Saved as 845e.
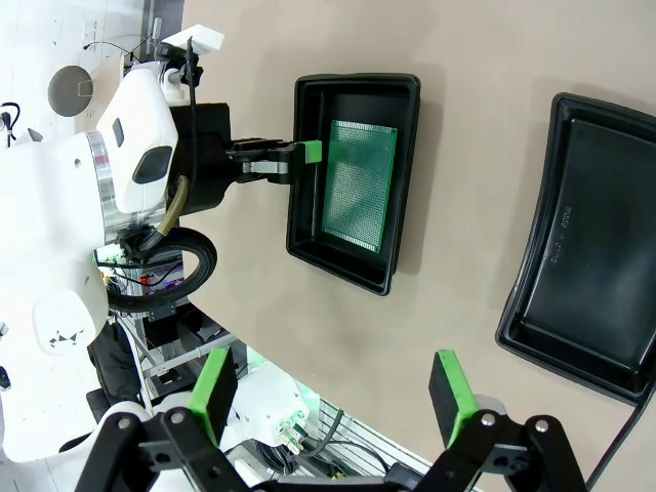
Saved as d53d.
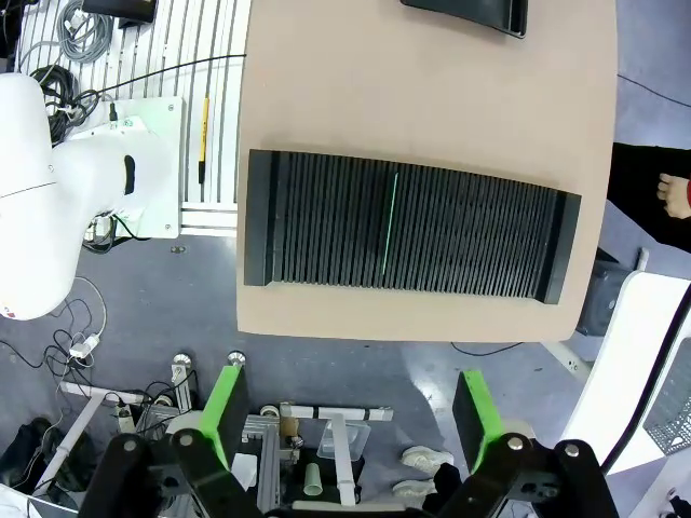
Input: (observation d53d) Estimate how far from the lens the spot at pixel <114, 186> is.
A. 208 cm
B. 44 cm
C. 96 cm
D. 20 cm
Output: B
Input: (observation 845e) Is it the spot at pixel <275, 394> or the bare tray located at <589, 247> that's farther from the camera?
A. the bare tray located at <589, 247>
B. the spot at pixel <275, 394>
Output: B
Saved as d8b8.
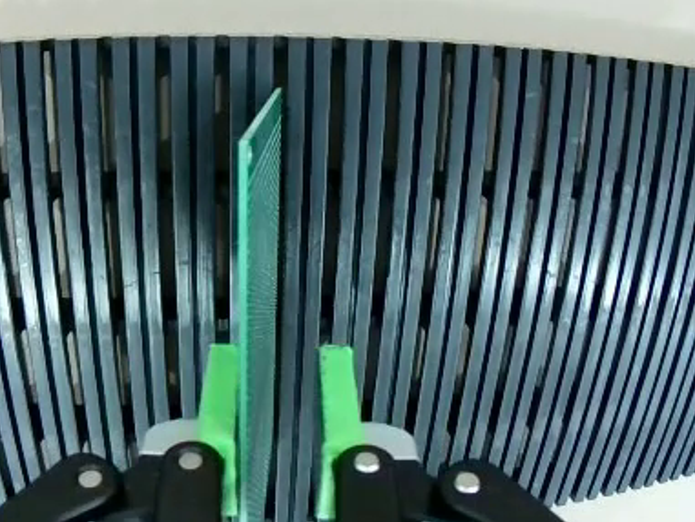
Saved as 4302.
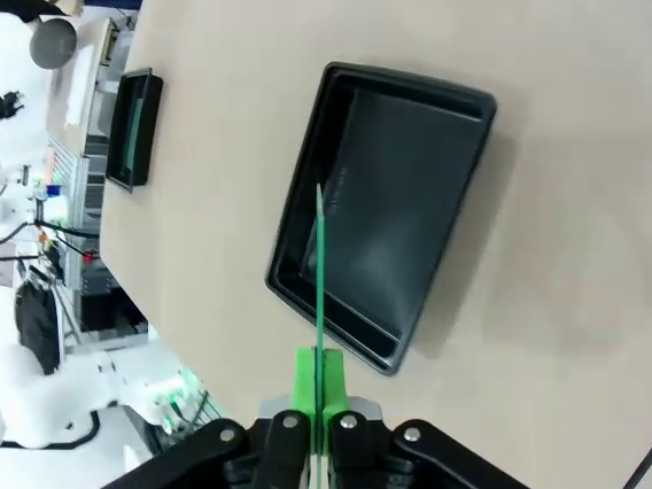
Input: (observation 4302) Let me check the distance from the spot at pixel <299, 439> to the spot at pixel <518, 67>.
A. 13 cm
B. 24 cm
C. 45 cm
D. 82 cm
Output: B
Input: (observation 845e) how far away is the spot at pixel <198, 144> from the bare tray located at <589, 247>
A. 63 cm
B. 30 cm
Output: B
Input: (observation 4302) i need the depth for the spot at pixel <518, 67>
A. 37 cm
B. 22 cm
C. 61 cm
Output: B
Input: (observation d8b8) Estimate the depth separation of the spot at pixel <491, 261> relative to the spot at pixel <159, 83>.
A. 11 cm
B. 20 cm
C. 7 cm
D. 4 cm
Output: D
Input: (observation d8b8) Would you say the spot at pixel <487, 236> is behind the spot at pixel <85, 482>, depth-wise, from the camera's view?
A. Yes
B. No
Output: A
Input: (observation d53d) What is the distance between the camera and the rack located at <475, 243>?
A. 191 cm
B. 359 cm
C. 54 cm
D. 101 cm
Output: C
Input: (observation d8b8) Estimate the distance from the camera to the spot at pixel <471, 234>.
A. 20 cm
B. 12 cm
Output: A
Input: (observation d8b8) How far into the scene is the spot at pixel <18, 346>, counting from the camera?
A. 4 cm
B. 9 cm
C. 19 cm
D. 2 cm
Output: C
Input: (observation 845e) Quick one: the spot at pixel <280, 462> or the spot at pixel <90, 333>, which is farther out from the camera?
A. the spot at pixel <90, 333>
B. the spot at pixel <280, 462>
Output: B
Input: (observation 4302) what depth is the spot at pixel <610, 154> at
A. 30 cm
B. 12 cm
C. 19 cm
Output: C
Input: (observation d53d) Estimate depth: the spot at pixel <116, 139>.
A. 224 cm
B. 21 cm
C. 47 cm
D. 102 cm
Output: C
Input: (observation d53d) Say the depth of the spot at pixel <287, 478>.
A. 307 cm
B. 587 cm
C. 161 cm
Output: C
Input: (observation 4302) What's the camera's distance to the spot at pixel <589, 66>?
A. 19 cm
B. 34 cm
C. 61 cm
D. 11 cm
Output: A
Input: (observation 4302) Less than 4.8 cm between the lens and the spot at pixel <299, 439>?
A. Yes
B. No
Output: B
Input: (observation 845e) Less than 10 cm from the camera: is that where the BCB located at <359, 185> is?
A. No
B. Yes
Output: A
